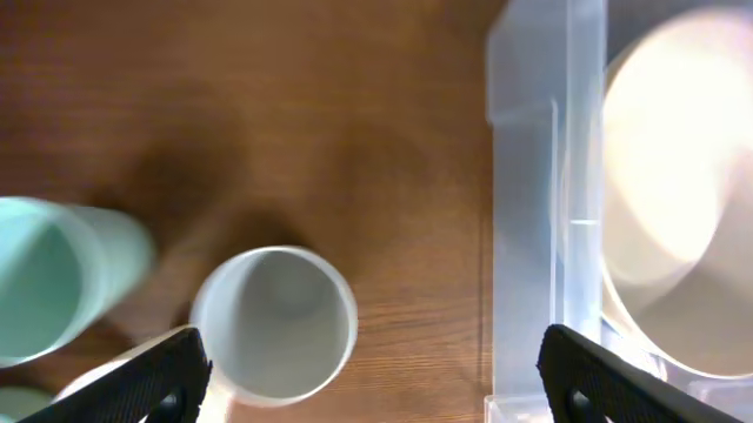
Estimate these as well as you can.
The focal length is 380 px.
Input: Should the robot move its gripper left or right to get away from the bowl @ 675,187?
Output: left
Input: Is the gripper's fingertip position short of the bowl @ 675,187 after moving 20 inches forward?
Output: no
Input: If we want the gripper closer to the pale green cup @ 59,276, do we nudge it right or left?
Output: left
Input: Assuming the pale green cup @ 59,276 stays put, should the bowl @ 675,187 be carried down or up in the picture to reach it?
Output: down
